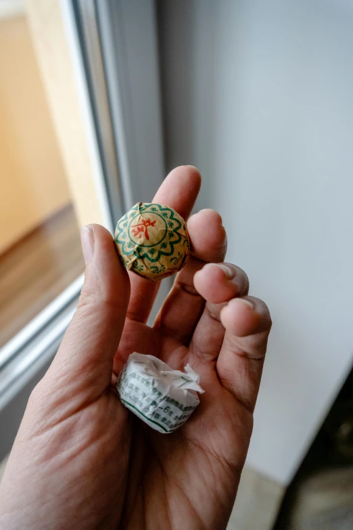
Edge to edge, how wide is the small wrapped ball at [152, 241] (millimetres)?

Approximately 23 mm.

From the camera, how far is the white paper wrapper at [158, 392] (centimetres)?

15 cm from the camera.

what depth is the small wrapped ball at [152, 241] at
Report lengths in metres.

Depth: 0.14 m.

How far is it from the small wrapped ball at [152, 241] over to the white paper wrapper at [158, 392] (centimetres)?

I'd say 4 cm.

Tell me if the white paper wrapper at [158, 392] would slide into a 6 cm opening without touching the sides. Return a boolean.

True

